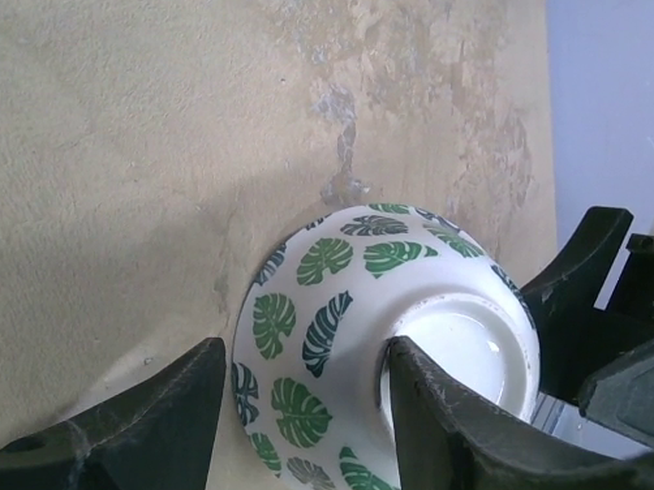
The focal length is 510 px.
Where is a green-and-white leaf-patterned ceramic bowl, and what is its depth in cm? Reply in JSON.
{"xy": [371, 273], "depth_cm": 15.9}
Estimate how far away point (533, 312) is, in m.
0.223
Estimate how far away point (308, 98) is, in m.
0.212
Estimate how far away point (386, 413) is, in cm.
14.5
